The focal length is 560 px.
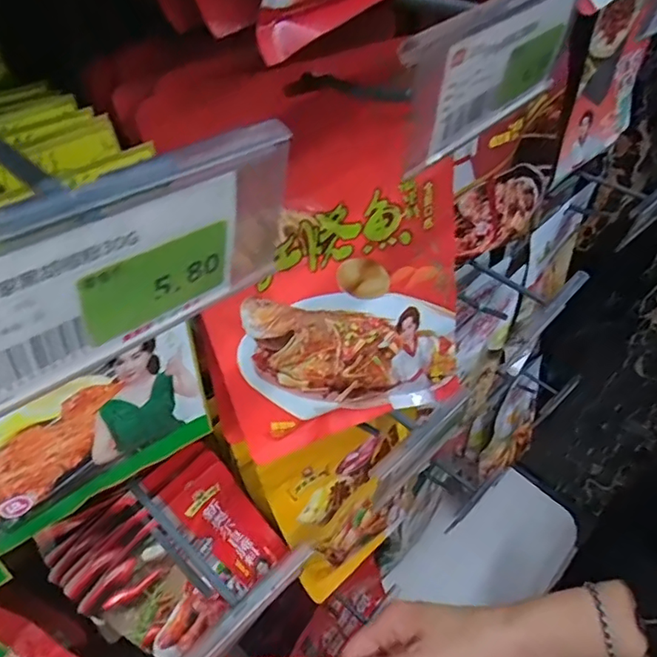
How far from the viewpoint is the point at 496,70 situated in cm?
19.8

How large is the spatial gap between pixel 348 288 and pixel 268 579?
17.0 cm

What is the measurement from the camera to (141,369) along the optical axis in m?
0.268

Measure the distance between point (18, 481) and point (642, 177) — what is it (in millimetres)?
682

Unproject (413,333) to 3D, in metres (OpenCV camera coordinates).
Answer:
(0.054, 0.003, 0.359)

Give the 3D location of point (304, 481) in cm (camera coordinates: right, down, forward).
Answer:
(-1.9, 12.0, 43.7)

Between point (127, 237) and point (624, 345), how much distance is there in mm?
787

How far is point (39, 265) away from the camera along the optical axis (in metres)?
0.108

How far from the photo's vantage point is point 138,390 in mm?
271

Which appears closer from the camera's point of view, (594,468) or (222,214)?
(222,214)

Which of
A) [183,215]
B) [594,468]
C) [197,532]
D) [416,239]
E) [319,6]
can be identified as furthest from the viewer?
[594,468]

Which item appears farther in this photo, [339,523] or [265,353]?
[339,523]

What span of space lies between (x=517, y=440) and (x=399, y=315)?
0.645 meters

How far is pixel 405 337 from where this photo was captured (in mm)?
356

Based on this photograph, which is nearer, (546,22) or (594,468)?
(546,22)

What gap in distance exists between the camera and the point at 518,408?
33.24 inches

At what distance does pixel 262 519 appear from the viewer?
0.444m

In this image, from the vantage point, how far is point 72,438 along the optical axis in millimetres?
258

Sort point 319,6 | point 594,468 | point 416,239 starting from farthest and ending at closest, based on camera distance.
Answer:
point 594,468, point 416,239, point 319,6

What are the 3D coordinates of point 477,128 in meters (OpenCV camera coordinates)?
(0.057, -0.076, 0.214)

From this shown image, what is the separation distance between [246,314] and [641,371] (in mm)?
660

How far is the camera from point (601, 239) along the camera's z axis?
71.4 cm

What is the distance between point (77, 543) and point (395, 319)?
0.252 metres
